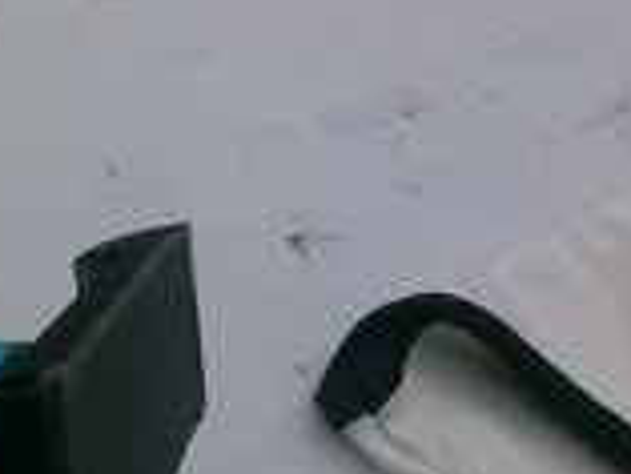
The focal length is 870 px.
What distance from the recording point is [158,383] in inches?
3.70

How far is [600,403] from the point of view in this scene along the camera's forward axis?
178 mm

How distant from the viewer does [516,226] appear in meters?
0.238

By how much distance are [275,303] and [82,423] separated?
0.437 feet

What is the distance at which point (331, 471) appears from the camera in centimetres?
17.3

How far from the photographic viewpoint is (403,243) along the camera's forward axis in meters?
0.228

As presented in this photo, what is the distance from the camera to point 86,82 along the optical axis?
280mm

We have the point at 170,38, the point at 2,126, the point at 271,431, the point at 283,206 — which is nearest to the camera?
the point at 271,431

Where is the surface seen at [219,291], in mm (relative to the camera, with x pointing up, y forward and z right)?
(-13, 211, -22)

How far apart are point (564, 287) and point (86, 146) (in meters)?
0.138

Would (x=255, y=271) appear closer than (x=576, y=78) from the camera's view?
Yes

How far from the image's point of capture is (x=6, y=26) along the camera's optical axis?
0.305m

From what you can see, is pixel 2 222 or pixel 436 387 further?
pixel 2 222

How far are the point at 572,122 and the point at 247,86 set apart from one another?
10.8cm

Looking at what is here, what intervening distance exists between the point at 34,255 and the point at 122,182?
3.4cm

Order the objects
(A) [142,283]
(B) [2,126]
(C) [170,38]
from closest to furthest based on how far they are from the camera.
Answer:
(A) [142,283] < (B) [2,126] < (C) [170,38]

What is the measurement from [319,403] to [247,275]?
0.046m

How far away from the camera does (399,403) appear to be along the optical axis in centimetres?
18.3

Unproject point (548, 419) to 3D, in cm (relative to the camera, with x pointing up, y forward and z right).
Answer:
(-4.0, 18.4, 5.1)

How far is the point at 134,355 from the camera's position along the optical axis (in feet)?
0.289

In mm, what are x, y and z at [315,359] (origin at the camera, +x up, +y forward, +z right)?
(-28, 196, 0)

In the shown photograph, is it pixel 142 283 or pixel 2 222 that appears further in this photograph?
pixel 2 222
